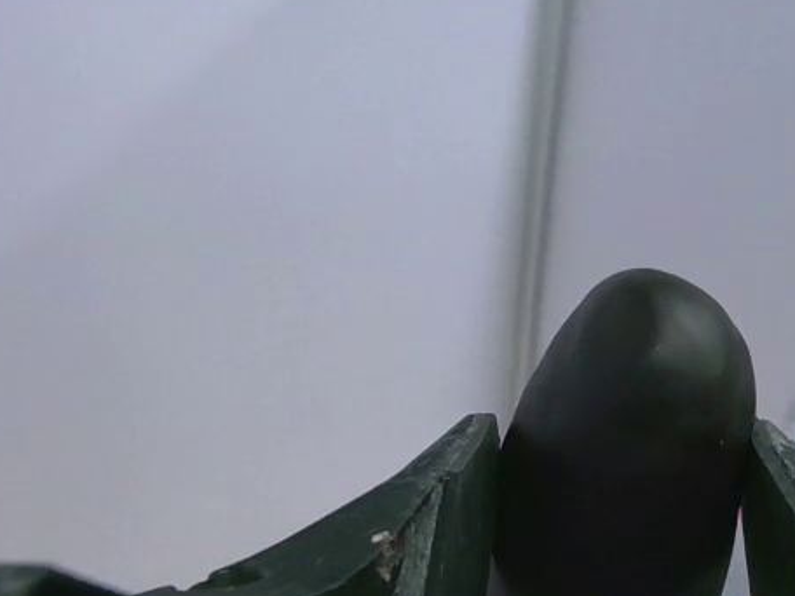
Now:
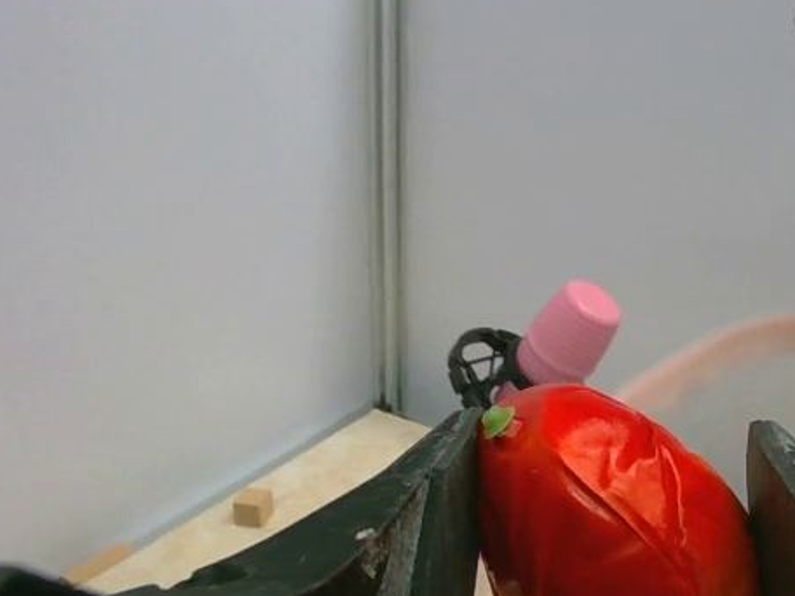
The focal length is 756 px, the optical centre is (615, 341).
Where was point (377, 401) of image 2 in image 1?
hidden
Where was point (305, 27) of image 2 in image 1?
[476, 190]
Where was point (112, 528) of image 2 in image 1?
hidden
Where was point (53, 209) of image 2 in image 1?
[281, 349]
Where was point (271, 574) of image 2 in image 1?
on the gripper
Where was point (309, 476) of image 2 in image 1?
hidden
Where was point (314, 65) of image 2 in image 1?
[479, 219]
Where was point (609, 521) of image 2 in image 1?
moved
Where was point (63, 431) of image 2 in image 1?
[265, 515]
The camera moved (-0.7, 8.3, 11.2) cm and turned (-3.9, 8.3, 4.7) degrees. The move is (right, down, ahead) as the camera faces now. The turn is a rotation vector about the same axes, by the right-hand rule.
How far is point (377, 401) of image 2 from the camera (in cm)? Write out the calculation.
Match in image 1: hidden, so can't triangulate
Estimated depth ≈ 94.0 cm
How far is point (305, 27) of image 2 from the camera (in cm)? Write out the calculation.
Match in image 1: (476, 190)
Lens distortion: small
Without the rotation = (476, 190) rotated by (3.9, -8.3, -4.7) degrees = (341, 146)
Shift in y = 146 - 27 = 119 px
Pixels from centre = 146 - 341 = -195 px
Depth = (focal length * move down - pixels from centre * move ahead) / shift = (756 * 8.3 - (-195) * 11.2) / 119 = (6274.8 - (-2184)) / 119 = 8458.8 / 119 = 71.1 cm
